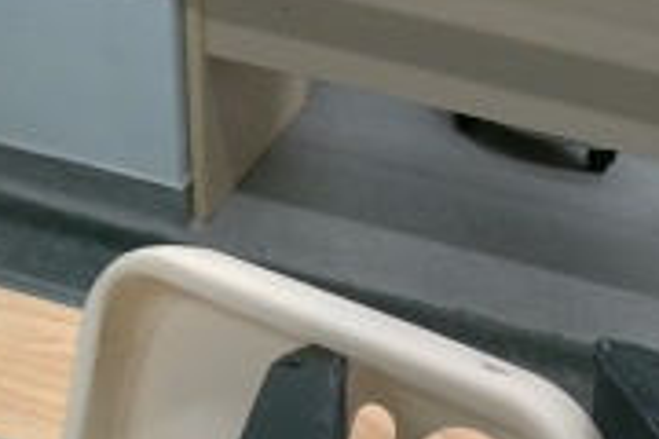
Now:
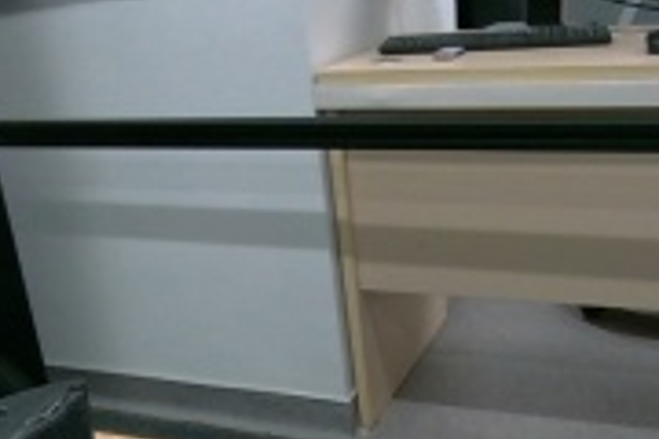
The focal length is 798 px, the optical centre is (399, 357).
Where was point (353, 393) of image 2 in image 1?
[187, 179]
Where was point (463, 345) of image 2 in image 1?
[320, 139]
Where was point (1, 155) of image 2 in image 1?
out of view
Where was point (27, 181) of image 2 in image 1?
out of view
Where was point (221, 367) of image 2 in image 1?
[25, 126]
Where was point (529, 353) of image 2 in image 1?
[392, 158]
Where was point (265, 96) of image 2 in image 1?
out of view
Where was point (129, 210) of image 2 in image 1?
out of view
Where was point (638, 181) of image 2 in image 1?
out of view
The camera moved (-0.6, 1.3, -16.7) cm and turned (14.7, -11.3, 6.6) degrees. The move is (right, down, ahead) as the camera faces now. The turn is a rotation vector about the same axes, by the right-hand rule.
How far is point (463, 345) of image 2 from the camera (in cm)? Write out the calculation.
Match in image 1: (320, 139)
Lens distortion: small
With the camera's turn undone = (320, 139) rotated by (-14.7, 11.3, -6.6) degrees = (466, 350)
Shift in y = 350 - 345 = 5 px, too small to triangulate
Depth ~ 208.6 cm
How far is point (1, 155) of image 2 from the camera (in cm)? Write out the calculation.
Match in image 1: out of view, so can't triangulate
Depth ~ 172.2 cm
